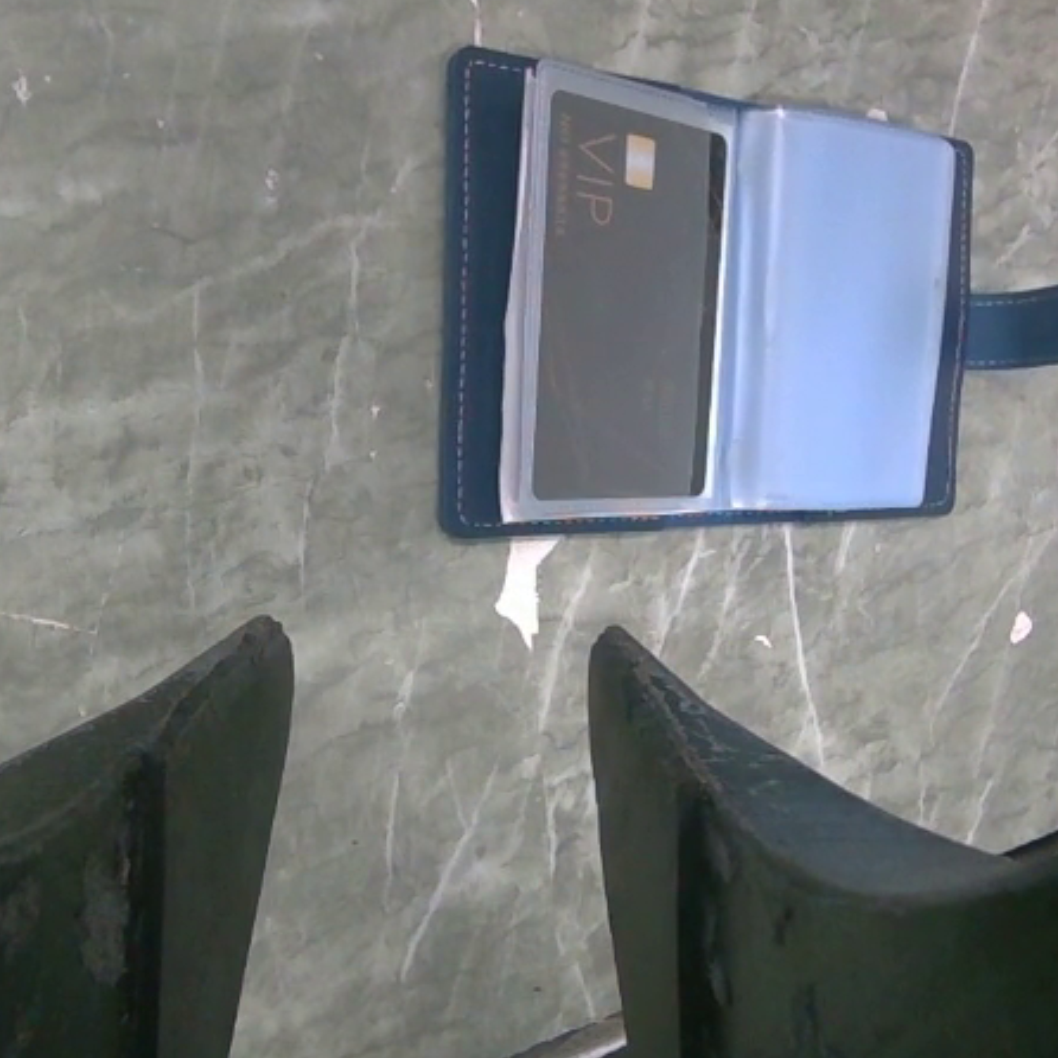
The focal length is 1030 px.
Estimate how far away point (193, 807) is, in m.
0.097
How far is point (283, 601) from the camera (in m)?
0.215
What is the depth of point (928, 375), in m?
0.271
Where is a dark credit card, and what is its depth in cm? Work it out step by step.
Position in the image: (639, 167)
Edge pixels: (619, 496), (639, 112)
Size in pixels = √((639 - 619)² + (496 - 112)²) = 385 px
Physical size ≈ 8.5 cm
Distance = focal length × physical size / size in pixels = 1030 × 8.5 / 385 = 22.7 cm
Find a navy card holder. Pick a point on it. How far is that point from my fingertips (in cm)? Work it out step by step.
Where the fingertips would meet: at (436, 639), depth ≈ 14.9 cm
Navy card holder: at (722, 328), depth ≈ 24.3 cm
Forward = object depth - fingertip depth = 24.3 - 14.9 = 9.4 cm
Right of the fingertips ≈ 6.4 cm
Down from the fingertips ≈ -6.3 cm
Distance = √(forward² + right² + down²) = √(9.4² + 6.4² + (-6.3)²) = 13.0 cm
